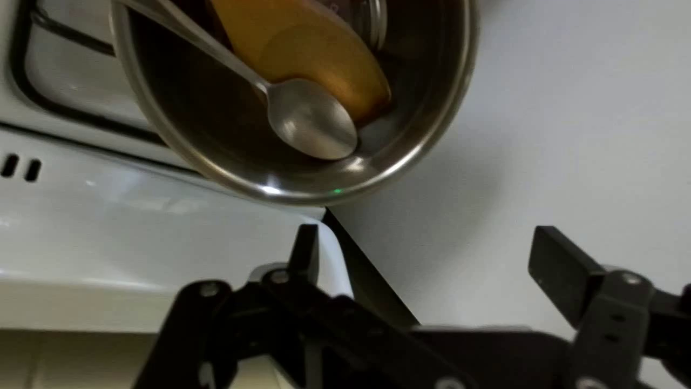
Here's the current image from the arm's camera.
Which is closest to the camera between point x=439, y=100 and point x=619, y=238?
point x=439, y=100
Tell me which of point x=374, y=74 and point x=236, y=229 sits nearer to the lens.
point x=374, y=74
How far back from the lens is the metal spoon at x=312, y=120, in cm? Round it. Number only.
23
Could you estimate how far the bowl at x=196, y=133 is from the camera, in cm? Round it. Number only.
21
